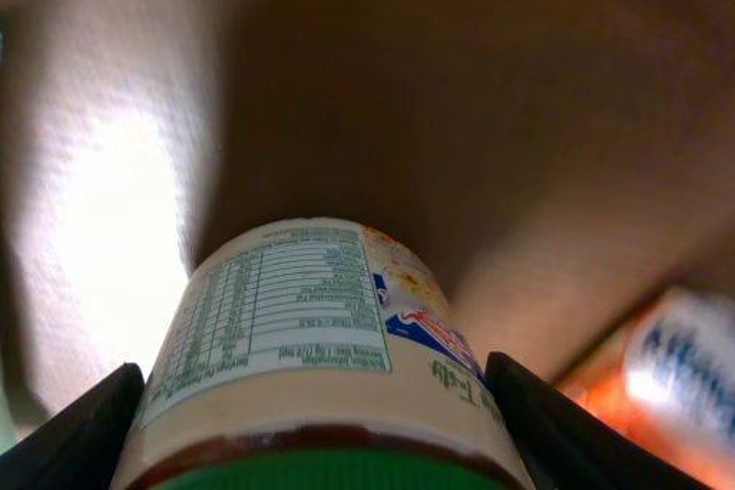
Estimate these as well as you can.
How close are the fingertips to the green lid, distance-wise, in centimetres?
4.0 centimeters
